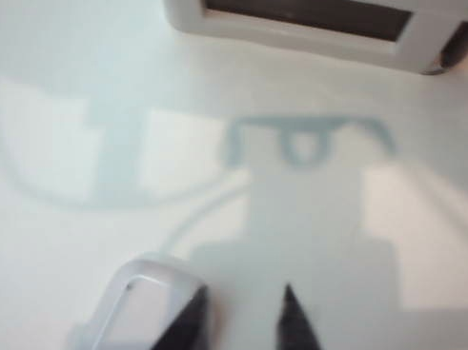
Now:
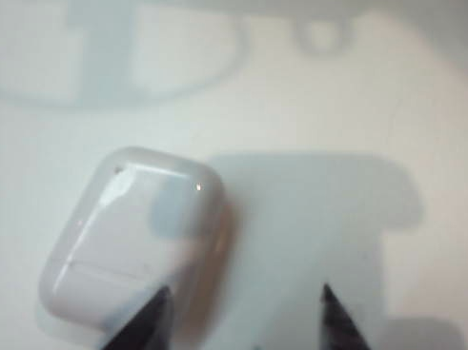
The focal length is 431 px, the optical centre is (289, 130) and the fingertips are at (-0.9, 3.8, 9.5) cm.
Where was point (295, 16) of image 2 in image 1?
[282, 125]
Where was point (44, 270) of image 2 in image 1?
out of view
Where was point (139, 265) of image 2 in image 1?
out of view
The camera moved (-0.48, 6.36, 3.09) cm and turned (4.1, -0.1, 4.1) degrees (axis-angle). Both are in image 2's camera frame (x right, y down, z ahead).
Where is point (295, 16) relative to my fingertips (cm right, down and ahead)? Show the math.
Same point in image 1: (282, 125)
Lens distortion: small
With the camera's turn undone = (282, 125) rotated by (-4.1, 0.1, -4.1) degrees = (284, 156)
Disparity in y = 156 - 16 = 140 px
Pixels from centre = 156 - 130 = 26 px
Depth = (focal length * move down - pixels from centre * move ahead) / disparity = (431 * 6.36 - 26 * 3.09) / 140 = (2741.16 - 80.34) / 140 = 2660.82 / 140 = 19.0 cm
Right of the camera = (x - centre x) * depth / focal length = (295 - 289) * 19.0 / 431 = 0.3 cm
Down from the camera = (y - centre y) * depth / focal length = (16 - 130) * 19.0 / 431 = -5.0 cm
From the fingertips = (right, down, depth) - fingertips = (0.3, -5.0, 19.0) - (-0.9, 3.8, 9.5) = (1.2, -8.8, 9.5) cm
Between the fingers? no
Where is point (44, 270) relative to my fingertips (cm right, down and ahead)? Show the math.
Same point in image 1: out of view, so can't triangulate
Estimated depth ~ 12.6 cm
Right of the camera = (x - centre x) * depth / focal length = (44 - 289) * 12.6 / 431 = -7.2 cm
Down from the camera = (y - centre y) * depth / focal length = (270 - 130) * 12.6 / 431 = 4.1 cm
From the fingertips = (right, down, depth) - fingertips = (-7.2, 4.1, 12.6) - (-0.9, 3.8, 9.5) = (-6.3, 0.3, 3.1) cm
Between the fingers? no
